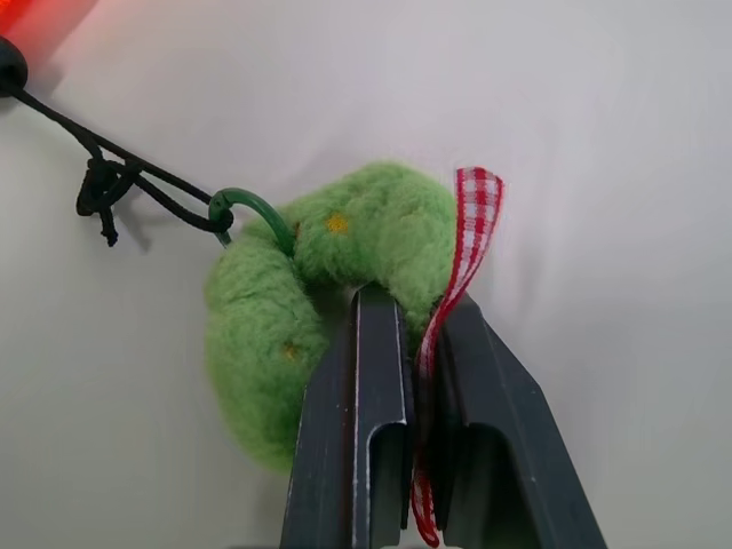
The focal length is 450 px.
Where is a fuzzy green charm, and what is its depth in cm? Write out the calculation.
Position in the image: (380, 225)
Edges: (219, 396), (435, 182)
Apparent span = sqrt((435 - 219)^2 + (396 - 182)^2) = 304 px
Physical span ≈ 5.9 cm
Distance from the camera = focal length * physical span / apparent span = 450 * 5.9 / 304 = 8.7 cm
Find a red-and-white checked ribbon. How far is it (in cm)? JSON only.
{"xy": [478, 189], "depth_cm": 7.4}
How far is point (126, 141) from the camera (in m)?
0.126
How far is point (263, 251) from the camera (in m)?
0.093
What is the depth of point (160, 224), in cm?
11.6
